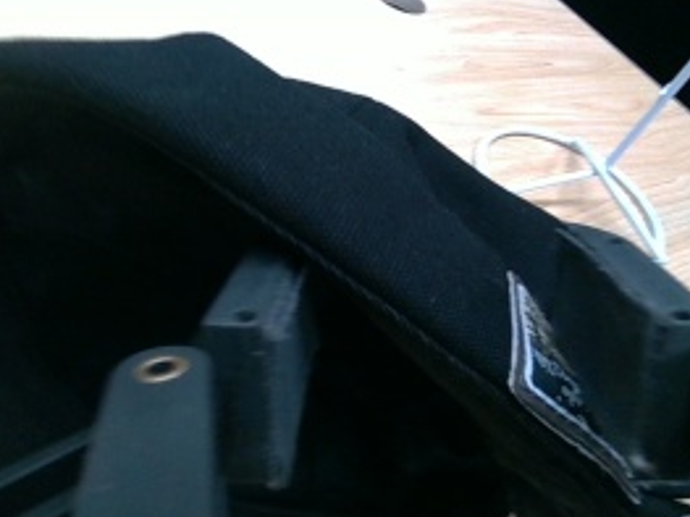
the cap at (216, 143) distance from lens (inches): 3.3
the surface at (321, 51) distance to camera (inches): 15.4
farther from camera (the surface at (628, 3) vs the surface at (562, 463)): surface at (628, 3)
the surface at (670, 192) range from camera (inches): 16.4
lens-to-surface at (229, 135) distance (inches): 3.3
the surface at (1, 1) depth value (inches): 12.6
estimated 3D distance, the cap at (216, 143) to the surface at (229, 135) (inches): 0.1
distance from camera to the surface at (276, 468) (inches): 3.0
